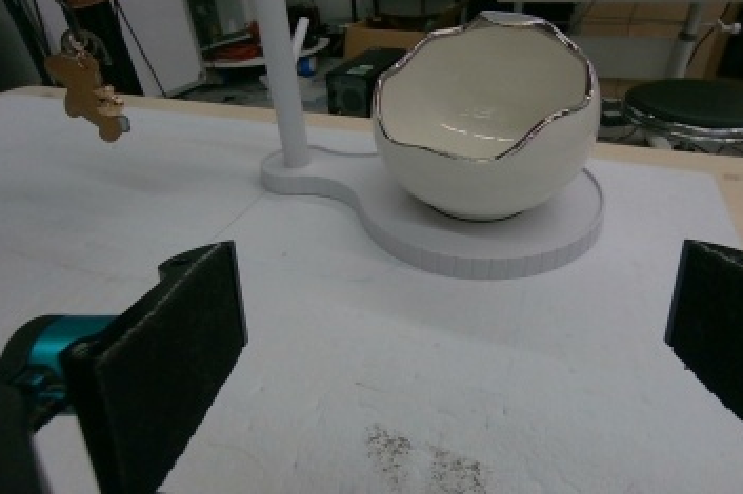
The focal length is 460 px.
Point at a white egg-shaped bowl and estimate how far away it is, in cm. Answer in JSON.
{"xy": [489, 99], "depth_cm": 31.3}
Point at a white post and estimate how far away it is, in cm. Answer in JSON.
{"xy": [289, 122], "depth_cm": 33.6}
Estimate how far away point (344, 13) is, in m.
2.710
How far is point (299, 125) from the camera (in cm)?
34.0
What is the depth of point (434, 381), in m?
0.207
